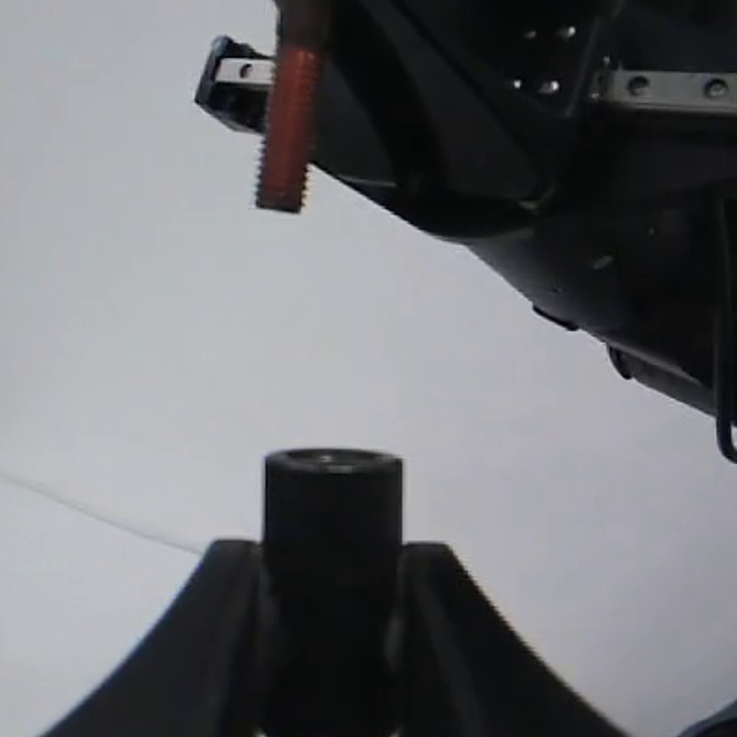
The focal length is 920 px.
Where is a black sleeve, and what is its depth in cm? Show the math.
Position in the image: (330, 588)
Edge pixels: (273, 599), (395, 603)
Size in pixels = √((395 - 273)² + (603 - 599)²) = 122 px
Actual size ≈ 1.4 cm
Depth = focal length × actual size / size in pixels = 920 × 1.4 / 122 = 10.6 cm
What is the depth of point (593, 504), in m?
0.659
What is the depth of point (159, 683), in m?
0.082
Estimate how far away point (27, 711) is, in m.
0.551
